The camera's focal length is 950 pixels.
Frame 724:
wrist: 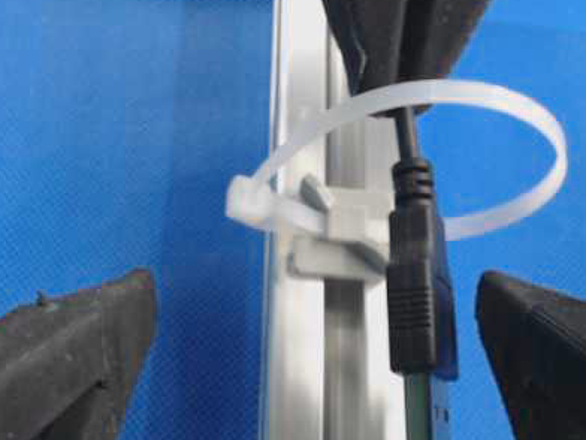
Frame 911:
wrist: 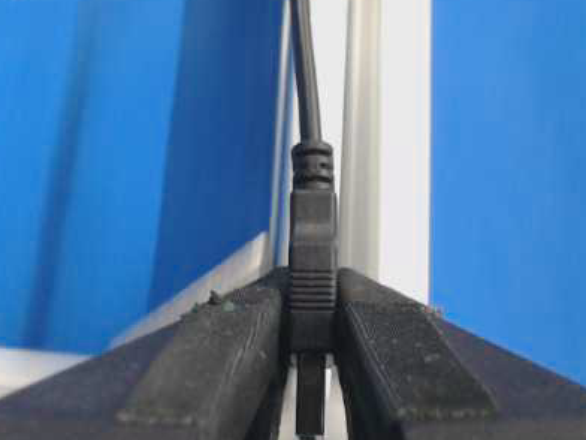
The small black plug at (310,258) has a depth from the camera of 0.145 m.
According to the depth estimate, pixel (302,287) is 0.143 m from the camera.
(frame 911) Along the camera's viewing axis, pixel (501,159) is 0.230 m out.
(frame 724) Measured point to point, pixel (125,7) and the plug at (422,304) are 0.163 m apart.
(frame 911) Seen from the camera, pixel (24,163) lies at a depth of 0.205 m.
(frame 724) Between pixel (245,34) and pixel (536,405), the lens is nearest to pixel (536,405).
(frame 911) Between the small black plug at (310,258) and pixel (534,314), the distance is 0.088 m.
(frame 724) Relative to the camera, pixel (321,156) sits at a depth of 0.216 m.
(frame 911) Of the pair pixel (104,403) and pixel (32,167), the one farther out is pixel (32,167).
